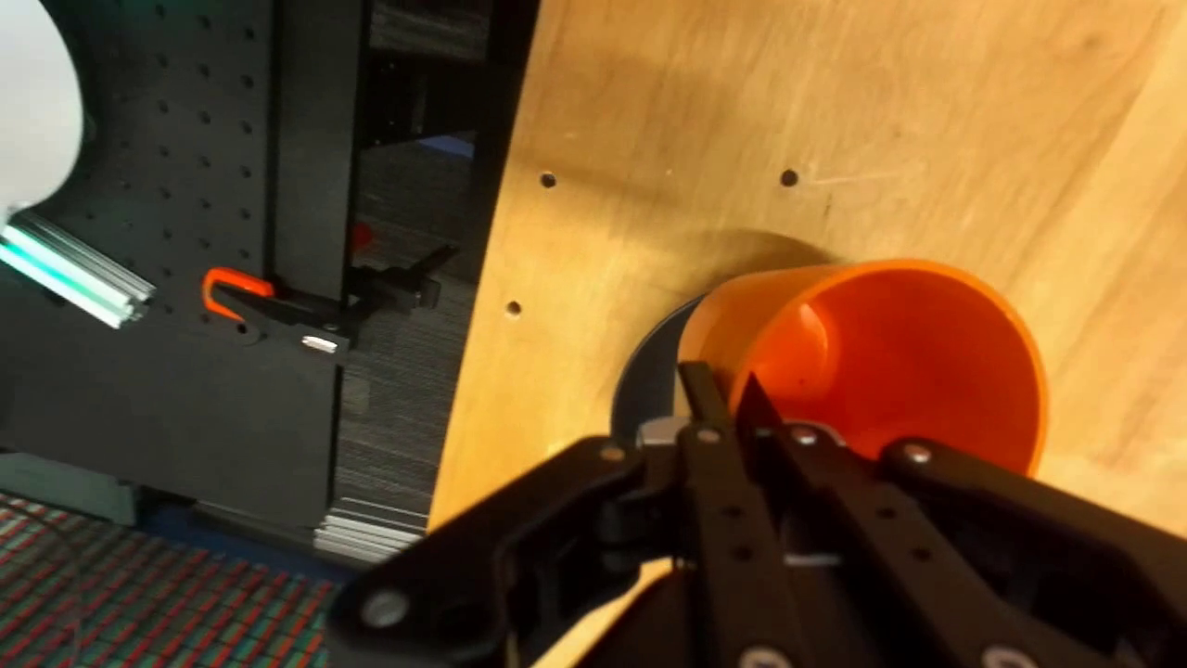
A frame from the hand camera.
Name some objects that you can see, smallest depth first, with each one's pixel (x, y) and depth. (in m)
1. black perforated metal board: [222, 135]; 0.401 m
2. orange and black clamp: [317, 325]; 0.424 m

